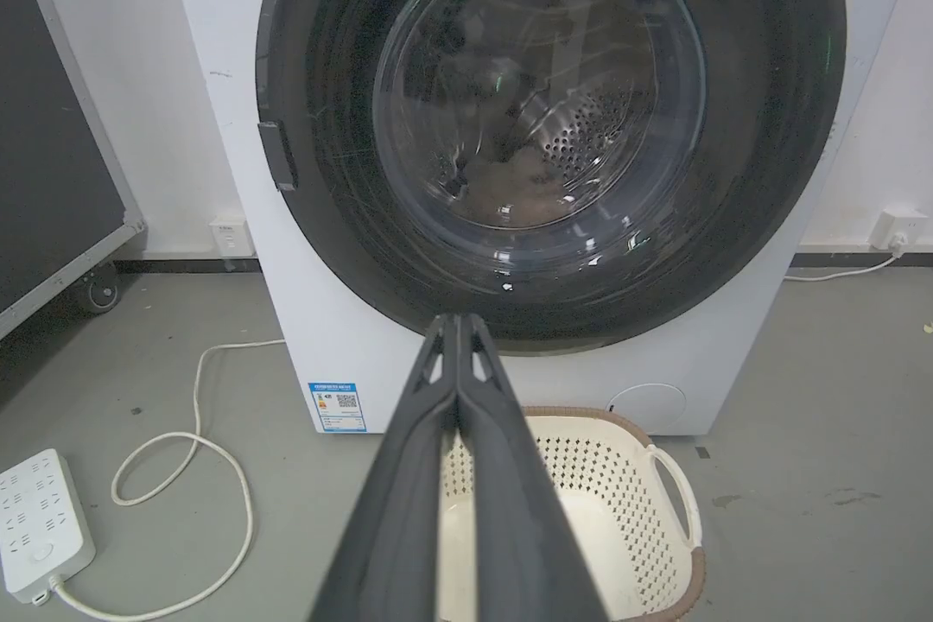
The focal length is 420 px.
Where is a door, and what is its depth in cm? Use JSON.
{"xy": [328, 225], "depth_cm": 43.4}
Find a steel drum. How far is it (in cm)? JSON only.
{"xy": [579, 139], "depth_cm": 44.2}
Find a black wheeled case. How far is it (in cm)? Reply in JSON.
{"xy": [1, 174], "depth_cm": 72.5}
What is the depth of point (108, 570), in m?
0.540
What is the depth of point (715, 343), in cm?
54.5
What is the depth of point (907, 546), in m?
0.526
